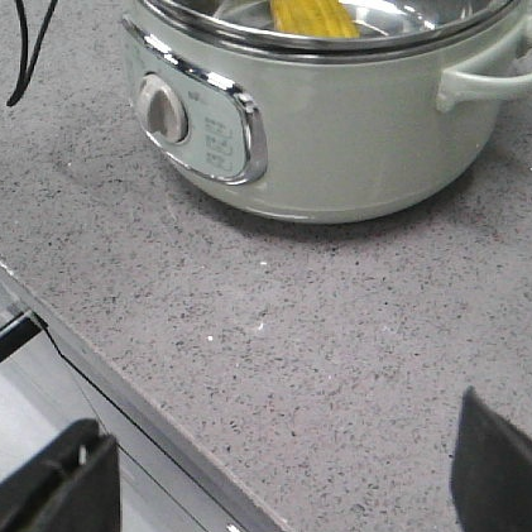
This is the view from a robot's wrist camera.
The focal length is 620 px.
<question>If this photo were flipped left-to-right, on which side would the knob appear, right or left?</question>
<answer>right</answer>
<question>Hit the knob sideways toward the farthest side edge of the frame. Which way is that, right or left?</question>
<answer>right</answer>
